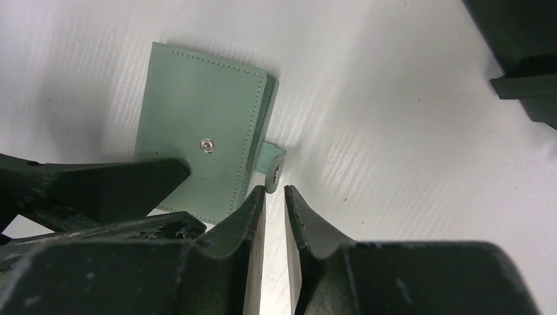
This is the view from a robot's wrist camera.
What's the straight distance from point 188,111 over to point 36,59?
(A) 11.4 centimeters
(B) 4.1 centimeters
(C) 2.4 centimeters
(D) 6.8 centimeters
(A) 11.4 centimeters

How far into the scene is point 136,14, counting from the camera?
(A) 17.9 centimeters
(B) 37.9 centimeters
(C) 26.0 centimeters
(A) 17.9 centimeters

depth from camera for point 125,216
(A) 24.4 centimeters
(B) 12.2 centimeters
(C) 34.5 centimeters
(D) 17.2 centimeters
(D) 17.2 centimeters

